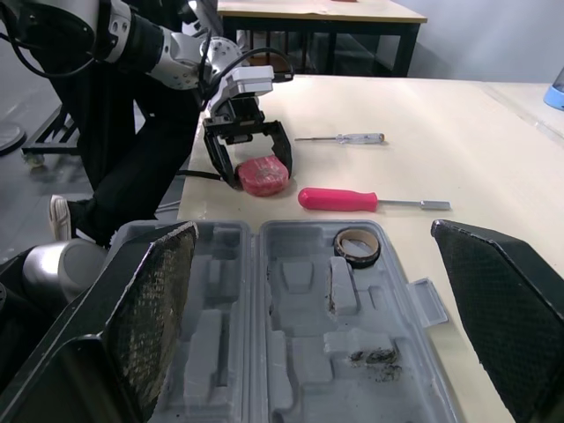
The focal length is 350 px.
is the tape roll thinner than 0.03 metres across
No
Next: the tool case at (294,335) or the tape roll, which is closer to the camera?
the tool case
